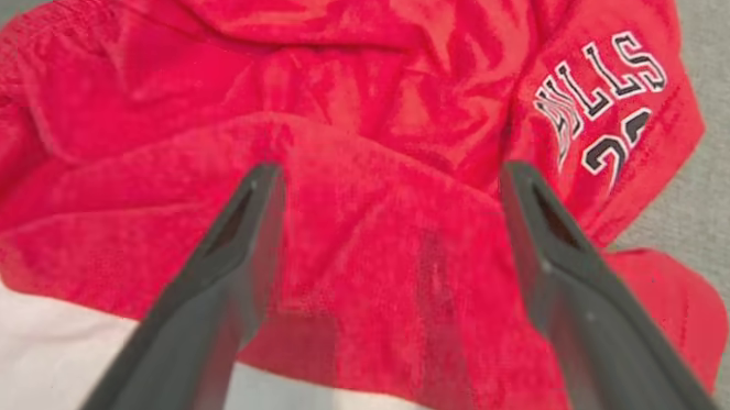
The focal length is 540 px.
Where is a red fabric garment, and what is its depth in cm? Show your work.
Location: (368, 18)
Edge pixels: (6, 27), (668, 180)
Size in the image = √((668 - 6)² + (180 - 27)²) = 679 px
True size ≈ 23.4 cm
Distance = focal length × true size / size in the image = 540 × 23.4 / 679 = 18.6 cm
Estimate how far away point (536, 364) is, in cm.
15.1
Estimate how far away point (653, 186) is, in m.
0.192
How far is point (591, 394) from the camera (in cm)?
6.8
